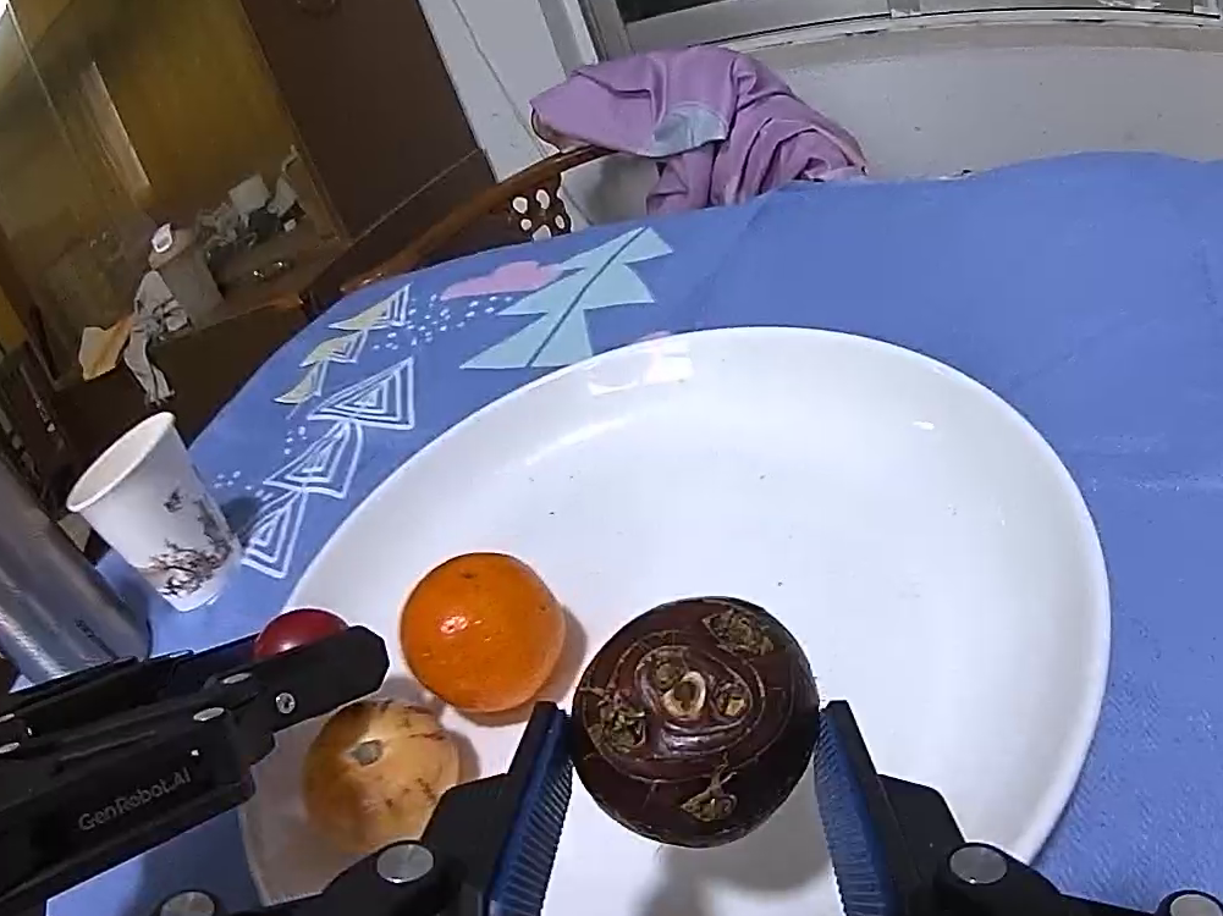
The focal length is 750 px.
toward the plate at (843, 485), the camera-relative depth direction for the dark fruit at (700, 700): farther
The direction the plate at (843, 485) must move sideways to be horizontally centred in the image is left.
Vertical direction in the photo, the plate at (843, 485) to the dark fruit at (700, 700): down.
